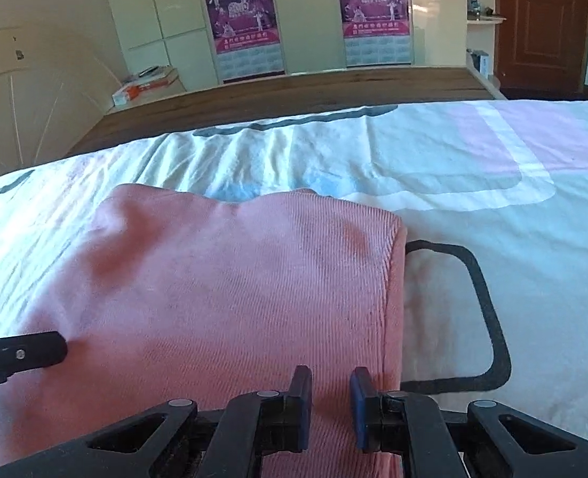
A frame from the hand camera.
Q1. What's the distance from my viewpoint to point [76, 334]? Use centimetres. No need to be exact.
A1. Maybe 20 cm.

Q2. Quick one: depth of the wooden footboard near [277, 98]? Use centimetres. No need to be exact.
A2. The wooden footboard near [277, 98] sits about 163 cm away.

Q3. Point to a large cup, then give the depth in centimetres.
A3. I don't see the large cup anywhere in the frame.

